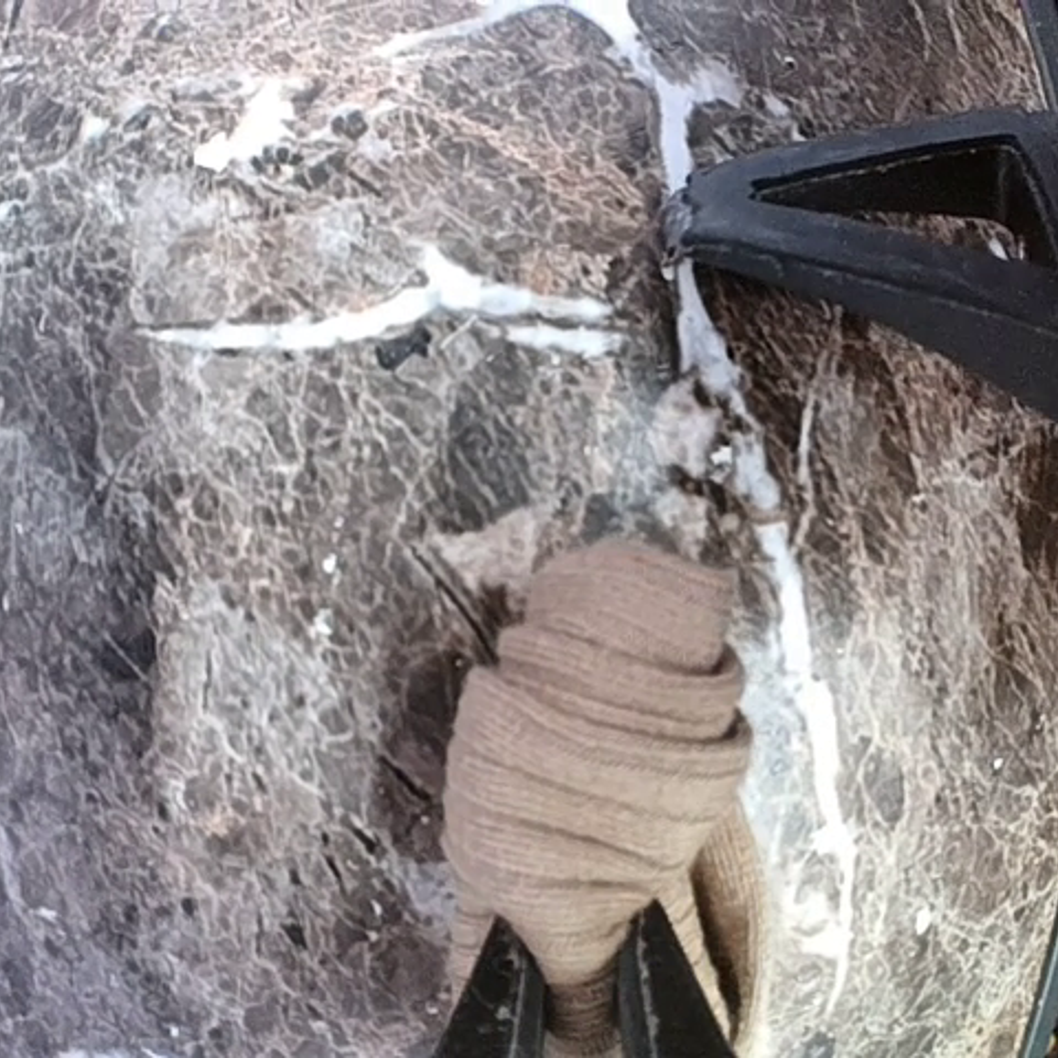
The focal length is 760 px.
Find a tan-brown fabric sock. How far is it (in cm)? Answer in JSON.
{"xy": [598, 750], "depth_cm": 8.0}
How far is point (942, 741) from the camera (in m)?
0.123
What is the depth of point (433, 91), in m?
0.110
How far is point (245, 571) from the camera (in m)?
0.102
